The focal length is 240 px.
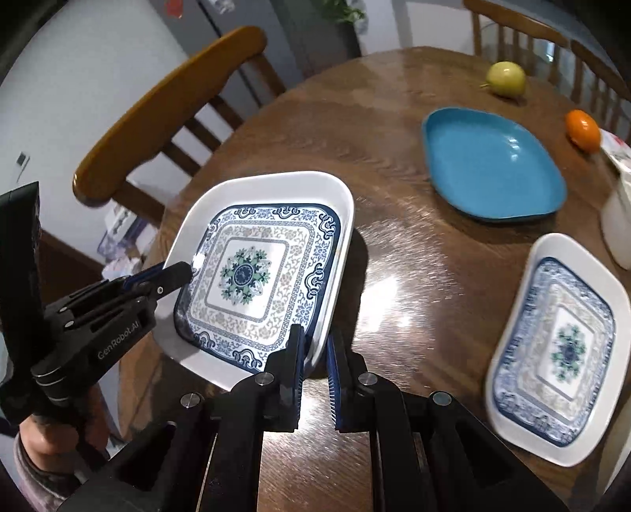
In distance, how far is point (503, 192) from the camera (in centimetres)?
14.9

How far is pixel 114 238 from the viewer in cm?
108.8

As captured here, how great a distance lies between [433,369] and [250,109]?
1568mm

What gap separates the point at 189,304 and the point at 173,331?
28mm

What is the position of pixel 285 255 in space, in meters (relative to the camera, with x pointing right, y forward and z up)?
(-0.019, 0.168, 0.010)

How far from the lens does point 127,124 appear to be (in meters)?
0.231

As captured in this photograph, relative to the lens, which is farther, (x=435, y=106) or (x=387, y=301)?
(x=435, y=106)

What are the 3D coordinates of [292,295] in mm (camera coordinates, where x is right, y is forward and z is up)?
(-13, 156, -17)

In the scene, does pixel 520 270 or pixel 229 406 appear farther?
pixel 520 270

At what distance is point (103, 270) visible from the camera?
3.958 feet

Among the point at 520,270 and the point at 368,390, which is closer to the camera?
the point at 368,390

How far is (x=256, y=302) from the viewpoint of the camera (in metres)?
0.163

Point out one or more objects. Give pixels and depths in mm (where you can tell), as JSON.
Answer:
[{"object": "round wooden table", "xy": [394, 256], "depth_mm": 162}, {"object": "orange fruit", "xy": [584, 130]}, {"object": "green fruit", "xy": [507, 79]}, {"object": "blue oval dish", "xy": [493, 166], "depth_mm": 159}]

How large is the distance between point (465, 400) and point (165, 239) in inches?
12.81

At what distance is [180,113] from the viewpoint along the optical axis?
11.75 inches

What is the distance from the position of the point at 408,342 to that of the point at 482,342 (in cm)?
5.1

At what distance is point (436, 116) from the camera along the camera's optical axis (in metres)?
0.167

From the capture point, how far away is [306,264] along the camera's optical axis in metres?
0.160
